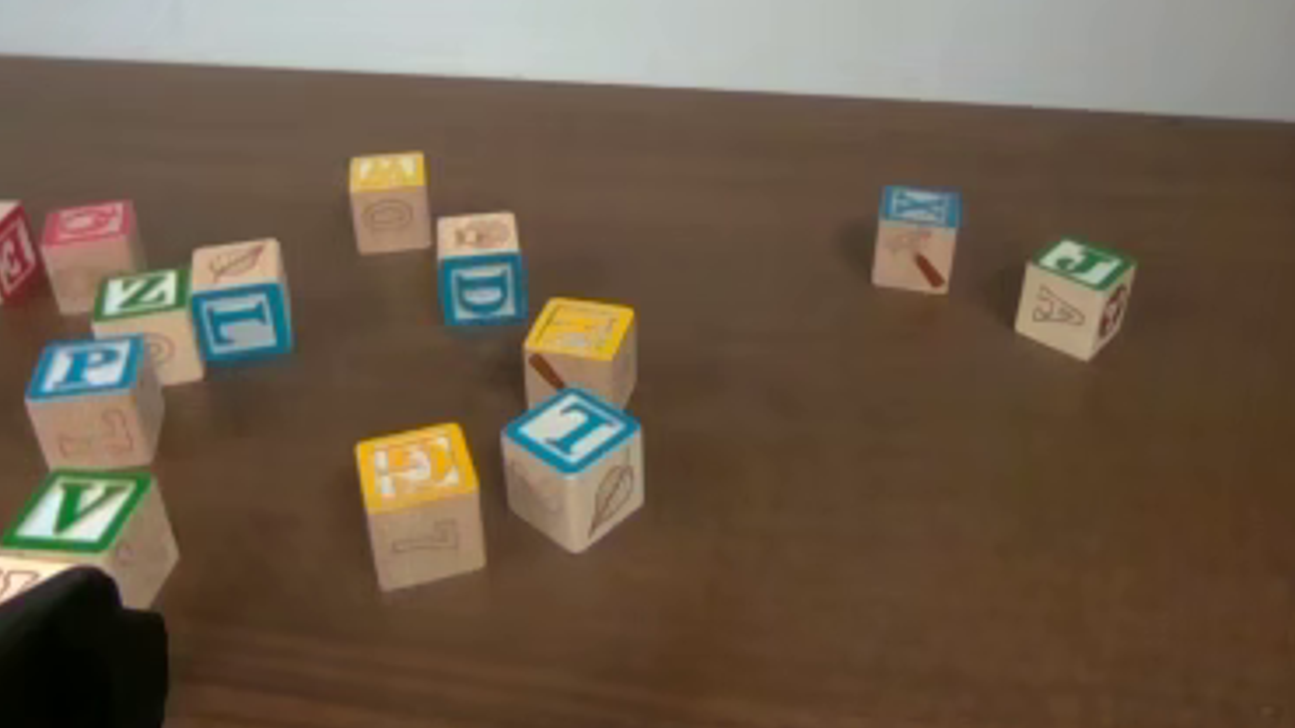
**Judging by the image, how wide do you think the wooden block at 411,467 is? Use centimetres. Number only.**
3

**Longest side of the wooden block at 411,467 — how long? Use centimetres. Number only.**
4

